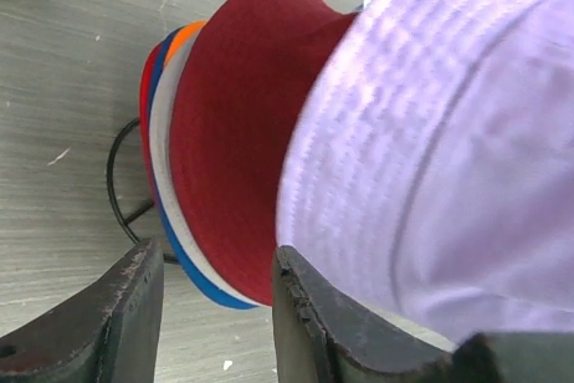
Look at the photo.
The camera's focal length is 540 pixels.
How far off is the maroon hat @ (267,40) from the hand's fingertips?
21.8 cm
